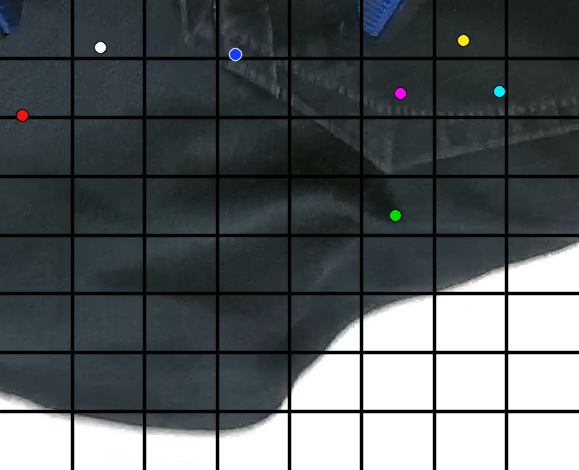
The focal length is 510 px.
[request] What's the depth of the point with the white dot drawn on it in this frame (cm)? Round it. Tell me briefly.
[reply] Roughly 12 cm from the viewpoint.
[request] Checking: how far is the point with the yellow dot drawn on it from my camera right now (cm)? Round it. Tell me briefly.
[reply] Estimated at 13 cm.
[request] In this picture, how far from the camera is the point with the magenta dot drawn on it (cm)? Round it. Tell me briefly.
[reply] I'd estimate 14 cm.
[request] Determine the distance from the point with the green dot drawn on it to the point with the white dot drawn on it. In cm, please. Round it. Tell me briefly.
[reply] 10 cm
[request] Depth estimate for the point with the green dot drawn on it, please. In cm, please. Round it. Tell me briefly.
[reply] 15 cm, roughly.
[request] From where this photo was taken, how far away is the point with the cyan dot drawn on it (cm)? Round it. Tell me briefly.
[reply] That's 14 cm.
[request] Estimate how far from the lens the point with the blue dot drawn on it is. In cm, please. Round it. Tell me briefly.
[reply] I'd estimate 13 cm.
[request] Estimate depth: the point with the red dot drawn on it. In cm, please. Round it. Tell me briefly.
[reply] Depth: 12 cm.
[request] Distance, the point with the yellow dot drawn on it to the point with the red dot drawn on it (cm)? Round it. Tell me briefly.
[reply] About 13 cm.
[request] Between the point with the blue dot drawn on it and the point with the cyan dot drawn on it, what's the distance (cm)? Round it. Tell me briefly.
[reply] Just about 8 cm.
